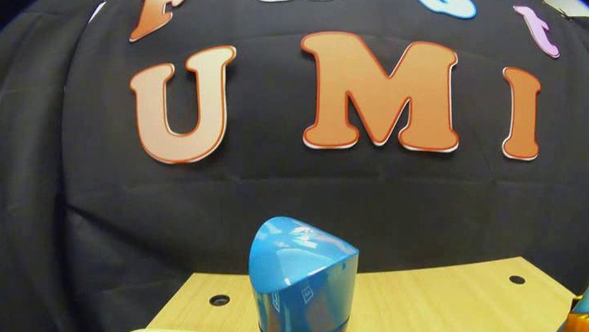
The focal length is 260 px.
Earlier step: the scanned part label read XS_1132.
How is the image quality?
The image is well lit but slightly soft, with the letters still easy to read.
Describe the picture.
A shiny blue object with a slanted top stands in front of a light wooden surface and a black cloth backdrop decorated with orange letters.
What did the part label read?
XS_1132
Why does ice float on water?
Ice floats because it is less dense than liquid water.
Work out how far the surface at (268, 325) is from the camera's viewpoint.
Maybe 79 millimetres.
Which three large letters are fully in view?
U, M and I
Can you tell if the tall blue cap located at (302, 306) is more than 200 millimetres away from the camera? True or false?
False
